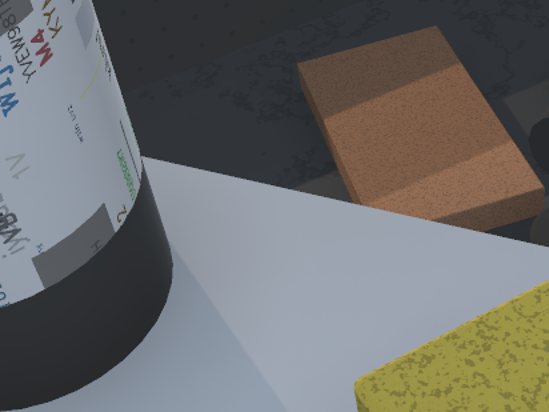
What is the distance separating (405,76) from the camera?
3.187 ft

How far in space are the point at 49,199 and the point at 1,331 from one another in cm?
4.0

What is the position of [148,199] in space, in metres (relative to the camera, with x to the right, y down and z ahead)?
(-0.035, -0.002, 0.302)

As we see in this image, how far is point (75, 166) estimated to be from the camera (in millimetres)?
259

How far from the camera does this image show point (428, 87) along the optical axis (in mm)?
955

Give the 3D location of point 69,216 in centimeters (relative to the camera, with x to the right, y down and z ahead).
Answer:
(-5.0, 0.3, 26.4)

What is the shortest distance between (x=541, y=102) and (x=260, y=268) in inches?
27.53

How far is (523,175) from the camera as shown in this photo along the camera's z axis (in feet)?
2.810

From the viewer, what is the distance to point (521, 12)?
3.495ft

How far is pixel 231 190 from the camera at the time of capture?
34.6 centimetres

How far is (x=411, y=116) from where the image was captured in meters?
0.930

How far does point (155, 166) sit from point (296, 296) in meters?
0.080

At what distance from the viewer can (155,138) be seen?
101.1 centimetres

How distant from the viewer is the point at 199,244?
330mm

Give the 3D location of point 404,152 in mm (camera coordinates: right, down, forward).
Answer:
(109, -45, 898)
